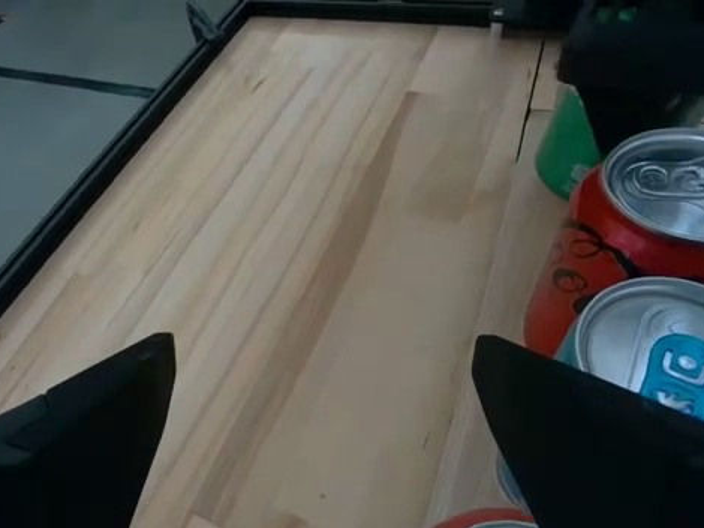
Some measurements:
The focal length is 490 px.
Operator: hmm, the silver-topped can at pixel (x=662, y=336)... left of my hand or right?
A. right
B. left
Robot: A. right
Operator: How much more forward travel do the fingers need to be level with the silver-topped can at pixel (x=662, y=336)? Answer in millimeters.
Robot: 20 millimeters
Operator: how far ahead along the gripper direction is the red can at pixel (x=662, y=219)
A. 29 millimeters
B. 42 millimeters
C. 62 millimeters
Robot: C. 62 millimeters
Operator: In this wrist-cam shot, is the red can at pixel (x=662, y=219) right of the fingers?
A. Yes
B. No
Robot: A. Yes
